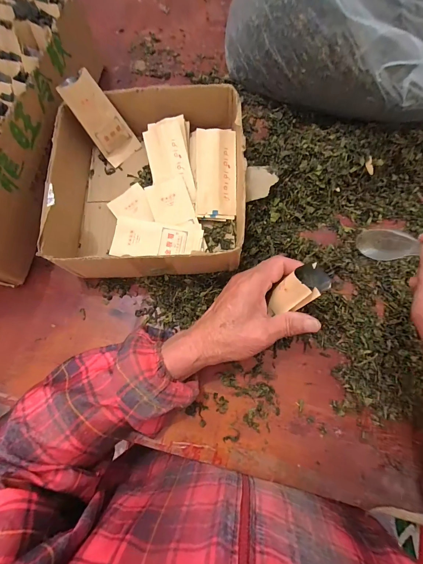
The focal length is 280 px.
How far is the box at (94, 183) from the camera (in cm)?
35.5
